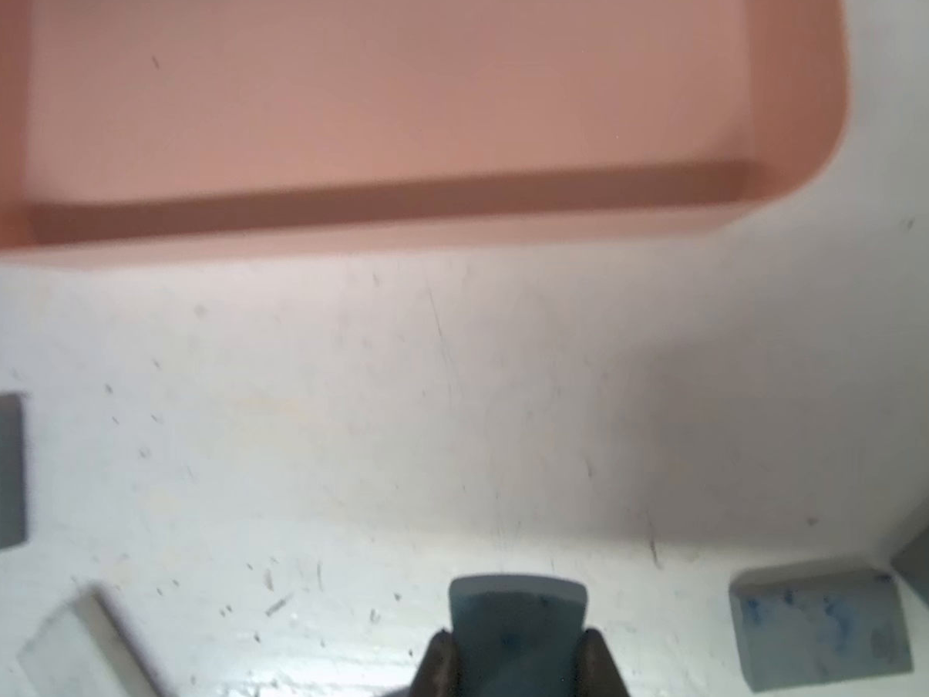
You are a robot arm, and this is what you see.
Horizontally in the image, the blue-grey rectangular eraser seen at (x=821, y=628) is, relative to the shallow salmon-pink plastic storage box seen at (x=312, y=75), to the right.
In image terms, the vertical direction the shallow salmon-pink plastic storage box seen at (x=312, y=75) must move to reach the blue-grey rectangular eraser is down.
